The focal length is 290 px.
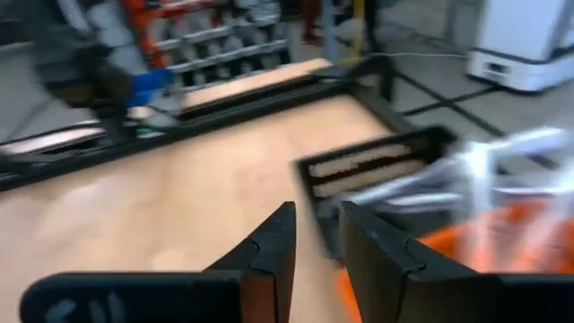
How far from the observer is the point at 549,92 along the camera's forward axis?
1843mm

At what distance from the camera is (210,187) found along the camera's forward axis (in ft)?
1.160

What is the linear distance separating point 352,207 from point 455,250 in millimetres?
133

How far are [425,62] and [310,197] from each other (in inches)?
105.28

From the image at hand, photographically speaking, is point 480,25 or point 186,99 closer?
point 186,99

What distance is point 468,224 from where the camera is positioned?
0.189 m

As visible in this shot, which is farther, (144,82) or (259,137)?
(144,82)

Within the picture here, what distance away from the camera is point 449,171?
0.227 m

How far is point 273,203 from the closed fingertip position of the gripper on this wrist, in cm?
20.8

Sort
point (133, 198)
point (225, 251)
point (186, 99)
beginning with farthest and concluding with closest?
1. point (186, 99)
2. point (133, 198)
3. point (225, 251)

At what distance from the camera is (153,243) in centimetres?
29.7

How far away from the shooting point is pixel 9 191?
1.383ft

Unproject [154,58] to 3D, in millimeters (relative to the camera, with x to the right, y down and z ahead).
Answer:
(-1003, -777, 2157)

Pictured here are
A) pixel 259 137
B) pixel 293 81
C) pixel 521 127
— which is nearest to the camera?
pixel 259 137

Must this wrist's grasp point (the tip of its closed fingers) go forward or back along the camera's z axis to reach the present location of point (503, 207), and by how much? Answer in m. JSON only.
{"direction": "forward", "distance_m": 0.081}

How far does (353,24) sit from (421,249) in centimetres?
323.2

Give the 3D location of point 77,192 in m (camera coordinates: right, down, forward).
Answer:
(-0.288, 0.041, 0.391)

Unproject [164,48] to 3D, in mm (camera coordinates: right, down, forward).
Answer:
(-788, -722, 1830)

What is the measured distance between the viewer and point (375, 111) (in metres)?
0.404

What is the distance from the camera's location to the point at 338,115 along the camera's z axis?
0.431 m

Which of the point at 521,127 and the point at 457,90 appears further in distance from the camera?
the point at 457,90

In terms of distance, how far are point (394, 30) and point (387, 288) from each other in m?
3.680

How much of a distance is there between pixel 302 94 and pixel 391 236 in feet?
1.361

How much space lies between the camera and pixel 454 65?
2.366 m

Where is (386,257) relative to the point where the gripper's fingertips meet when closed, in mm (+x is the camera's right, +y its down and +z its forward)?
(12, 3, -43)

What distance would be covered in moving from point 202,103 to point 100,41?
0.551ft

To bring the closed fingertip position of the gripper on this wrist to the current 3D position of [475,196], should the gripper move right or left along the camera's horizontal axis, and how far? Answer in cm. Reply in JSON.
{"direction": "right", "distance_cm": 12.2}
